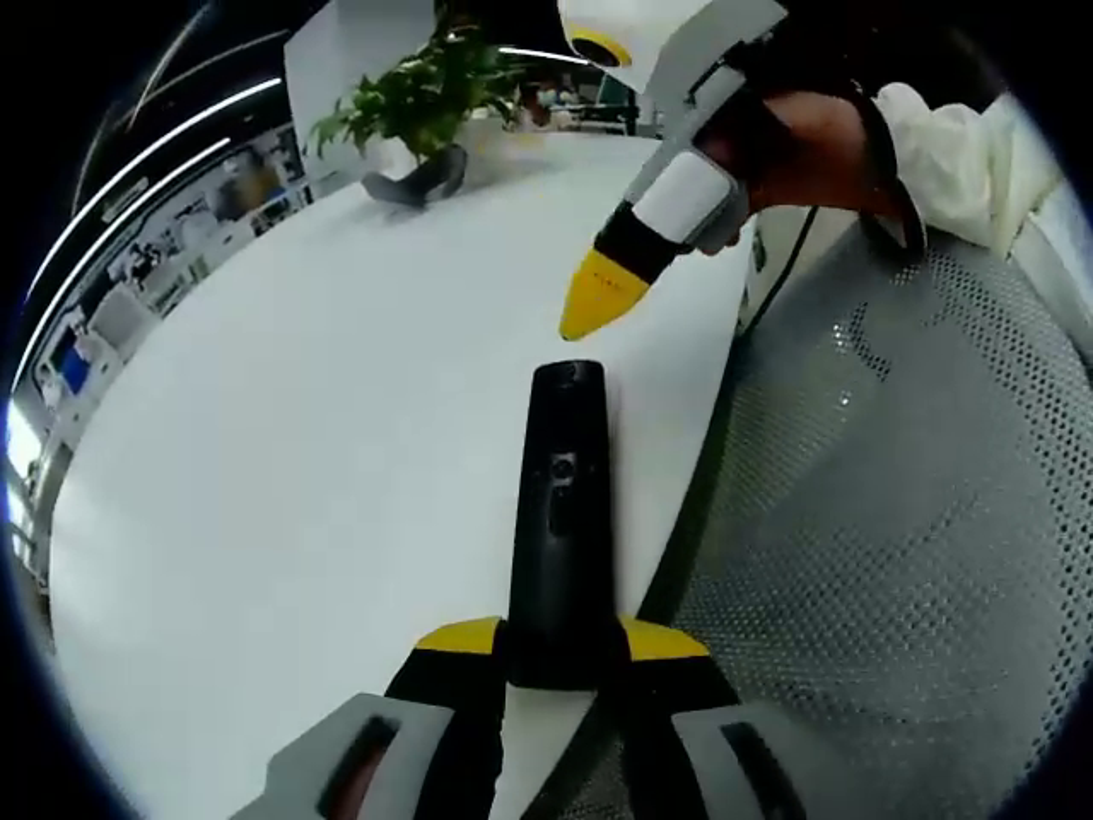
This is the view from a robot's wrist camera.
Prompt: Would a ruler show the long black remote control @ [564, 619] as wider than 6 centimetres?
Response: nope

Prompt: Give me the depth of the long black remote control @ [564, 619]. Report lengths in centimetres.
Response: approximately 10.4 centimetres

